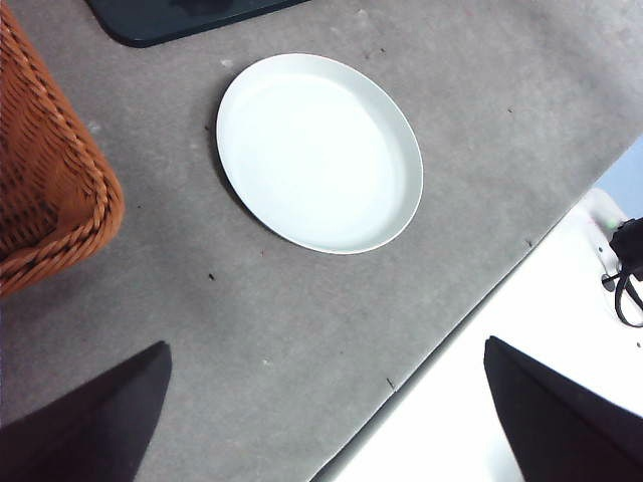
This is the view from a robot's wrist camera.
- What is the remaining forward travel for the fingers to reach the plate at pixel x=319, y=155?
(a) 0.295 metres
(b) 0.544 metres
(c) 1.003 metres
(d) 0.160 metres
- (a) 0.295 metres
